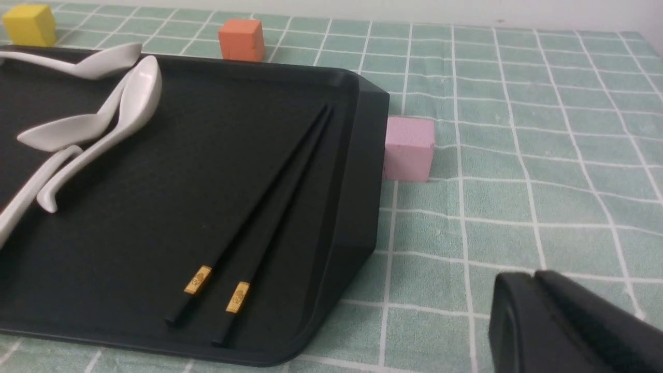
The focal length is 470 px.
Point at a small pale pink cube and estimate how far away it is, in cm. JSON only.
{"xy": [408, 147], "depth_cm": 31.3}
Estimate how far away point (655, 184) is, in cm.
33.0
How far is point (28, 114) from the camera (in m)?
0.390
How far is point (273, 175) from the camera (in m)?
0.328
